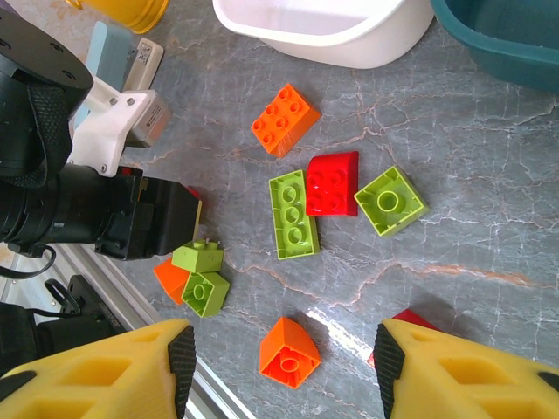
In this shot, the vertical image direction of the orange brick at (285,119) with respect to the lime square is up.
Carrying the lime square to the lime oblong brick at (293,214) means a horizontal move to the left in the frame.
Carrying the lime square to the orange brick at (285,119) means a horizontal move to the left in the frame.
